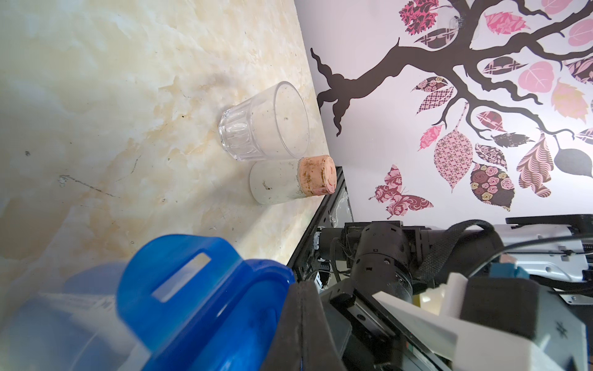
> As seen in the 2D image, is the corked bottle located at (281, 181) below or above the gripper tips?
In the 2D image, the corked bottle located at (281, 181) is above the gripper tips.
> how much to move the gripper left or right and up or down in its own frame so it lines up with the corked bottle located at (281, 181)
The in-plane displacement from the gripper axis to the corked bottle located at (281, 181) amounts to 2.4 centimetres to the left and 4.0 centimetres down.
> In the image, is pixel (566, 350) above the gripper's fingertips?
No.
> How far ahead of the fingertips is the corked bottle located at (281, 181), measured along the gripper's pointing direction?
For the fingertips to be even with the corked bottle located at (281, 181), the arm must advance 18.3 centimetres.
